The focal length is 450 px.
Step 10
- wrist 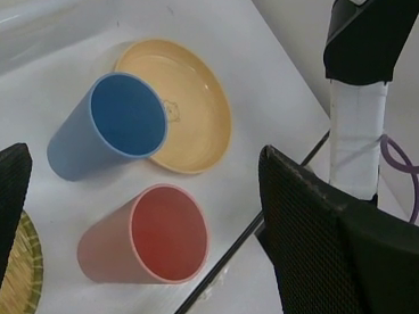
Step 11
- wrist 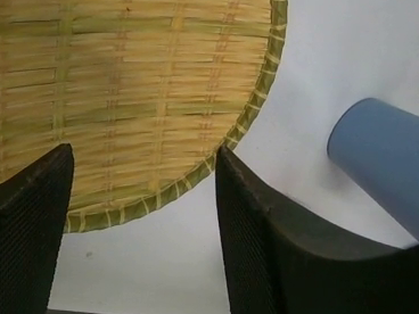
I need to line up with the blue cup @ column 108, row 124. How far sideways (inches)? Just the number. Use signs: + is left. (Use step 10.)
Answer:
+2
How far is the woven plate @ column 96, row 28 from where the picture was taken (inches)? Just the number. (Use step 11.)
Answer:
8
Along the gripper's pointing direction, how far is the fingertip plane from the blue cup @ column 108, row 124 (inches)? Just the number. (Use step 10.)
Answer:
8
